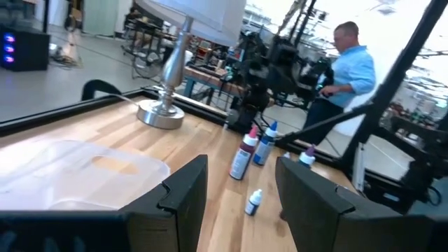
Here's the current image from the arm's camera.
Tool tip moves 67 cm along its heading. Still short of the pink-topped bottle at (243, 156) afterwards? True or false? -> false
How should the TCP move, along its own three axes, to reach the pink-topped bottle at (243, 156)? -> 2.5 cm right / 16.0 cm down / 32.8 cm forward
